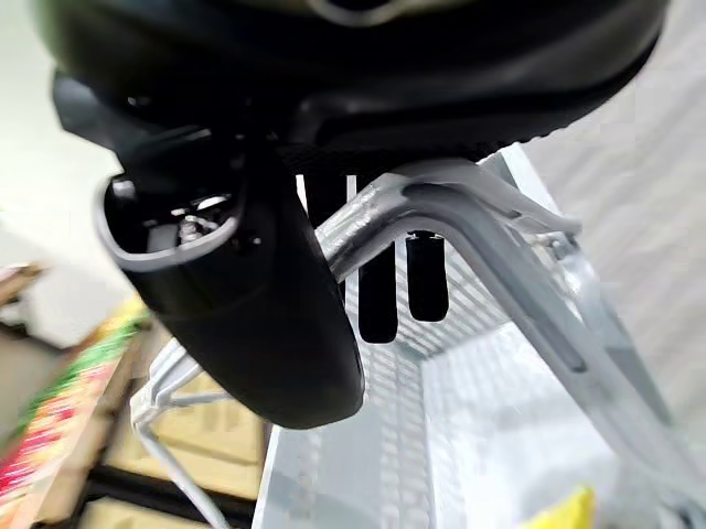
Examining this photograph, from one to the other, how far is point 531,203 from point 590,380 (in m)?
0.068

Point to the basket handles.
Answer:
(441,211)

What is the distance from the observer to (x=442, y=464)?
13.77 inches

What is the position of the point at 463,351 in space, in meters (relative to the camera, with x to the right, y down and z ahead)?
(0.141, 0.096, 0.419)

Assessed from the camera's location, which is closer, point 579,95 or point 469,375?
point 579,95

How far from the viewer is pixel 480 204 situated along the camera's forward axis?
0.269ft

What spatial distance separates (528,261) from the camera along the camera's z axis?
83 mm

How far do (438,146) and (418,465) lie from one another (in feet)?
1.191

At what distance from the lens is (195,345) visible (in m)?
0.064

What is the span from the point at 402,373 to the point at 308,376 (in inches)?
14.30

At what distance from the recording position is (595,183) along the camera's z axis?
907 mm

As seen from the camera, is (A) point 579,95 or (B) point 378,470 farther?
(B) point 378,470

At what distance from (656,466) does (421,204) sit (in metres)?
0.123

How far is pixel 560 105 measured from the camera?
0.055 metres

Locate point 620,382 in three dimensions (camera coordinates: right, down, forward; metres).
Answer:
(0.080, 0.032, 0.099)

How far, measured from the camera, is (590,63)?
0.163 feet

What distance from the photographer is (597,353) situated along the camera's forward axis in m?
0.094

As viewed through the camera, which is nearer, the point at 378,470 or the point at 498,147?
the point at 498,147
